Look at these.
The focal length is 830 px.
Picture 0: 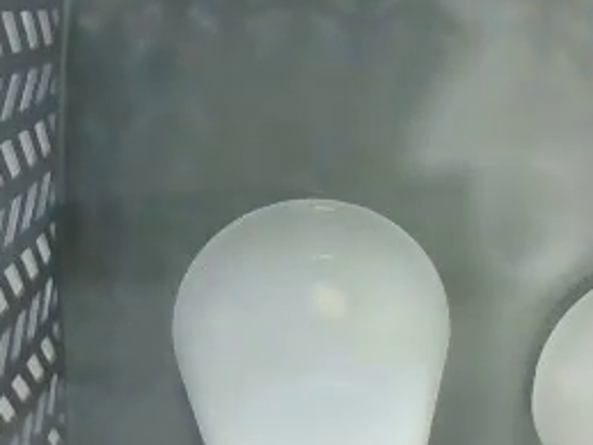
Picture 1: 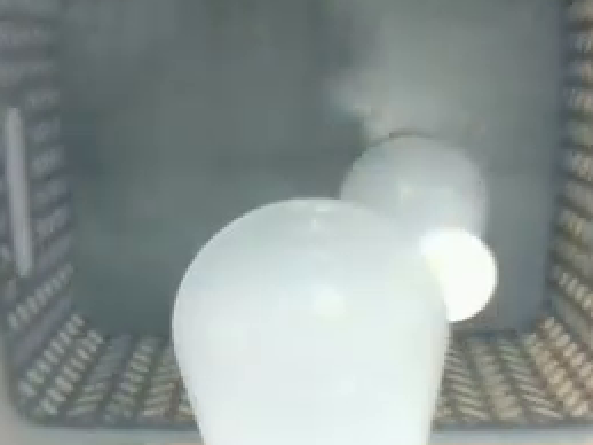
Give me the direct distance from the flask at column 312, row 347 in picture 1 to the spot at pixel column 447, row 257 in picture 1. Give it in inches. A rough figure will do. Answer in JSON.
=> {"estimate_in": 6}
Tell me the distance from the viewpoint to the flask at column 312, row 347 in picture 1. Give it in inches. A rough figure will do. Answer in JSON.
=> {"estimate_in": 7}
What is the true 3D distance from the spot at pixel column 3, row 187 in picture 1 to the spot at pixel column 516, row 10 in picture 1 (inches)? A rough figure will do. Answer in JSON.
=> {"estimate_in": 11}
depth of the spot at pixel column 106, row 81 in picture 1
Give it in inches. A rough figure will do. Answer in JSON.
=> {"estimate_in": 18}
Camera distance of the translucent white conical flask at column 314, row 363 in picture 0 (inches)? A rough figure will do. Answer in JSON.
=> {"estimate_in": 7}
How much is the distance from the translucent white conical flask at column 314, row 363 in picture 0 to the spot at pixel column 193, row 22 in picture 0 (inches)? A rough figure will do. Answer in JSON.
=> {"estimate_in": 4}
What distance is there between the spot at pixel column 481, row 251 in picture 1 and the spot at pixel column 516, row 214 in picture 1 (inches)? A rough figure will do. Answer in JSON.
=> {"estimate_in": 6}
